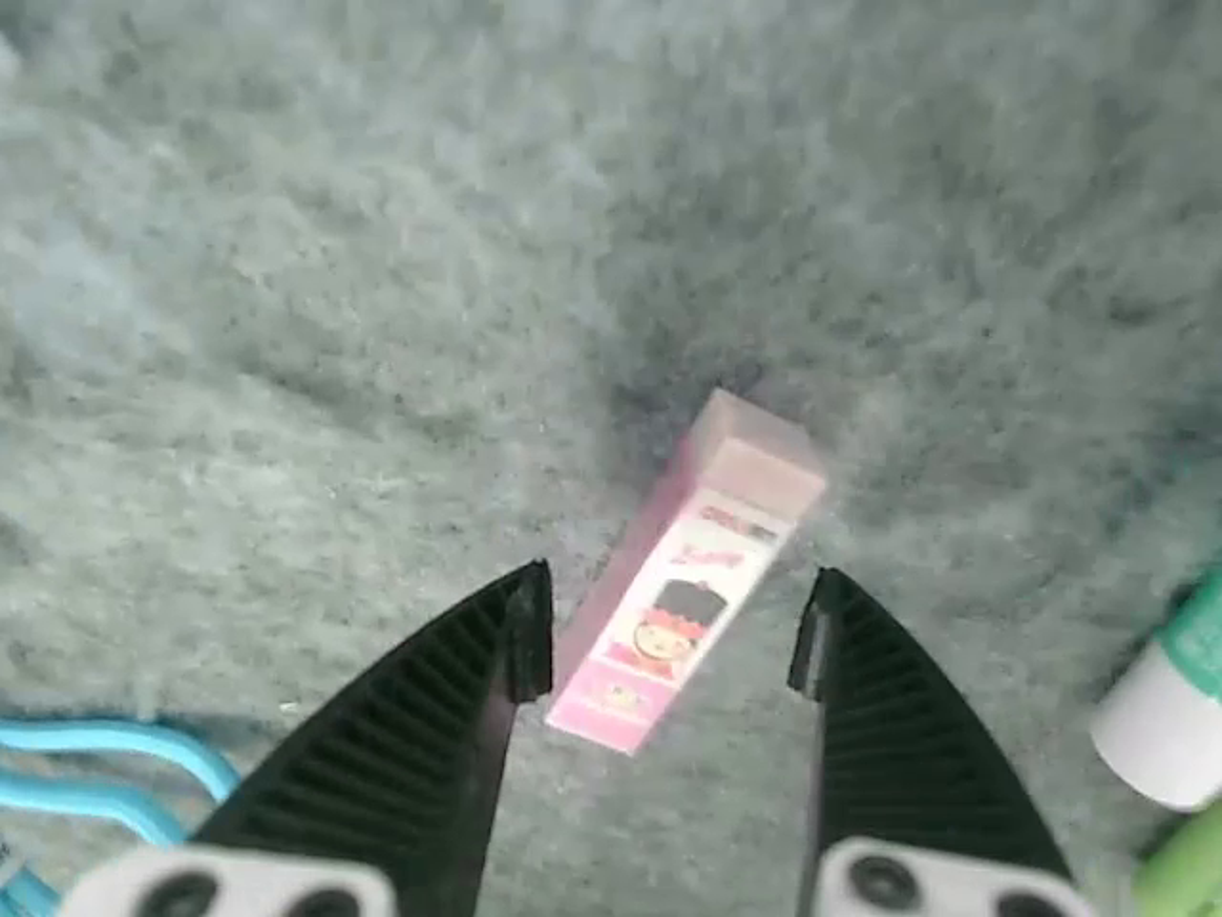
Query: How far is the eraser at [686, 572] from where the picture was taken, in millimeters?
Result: That's 123mm.
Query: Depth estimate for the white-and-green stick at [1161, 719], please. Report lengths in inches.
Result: Maybe 5.6in.
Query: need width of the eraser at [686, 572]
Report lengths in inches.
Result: Just about 0.9in.
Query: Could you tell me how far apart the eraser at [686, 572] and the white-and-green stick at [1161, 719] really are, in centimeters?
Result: Around 8.5cm, point to point.
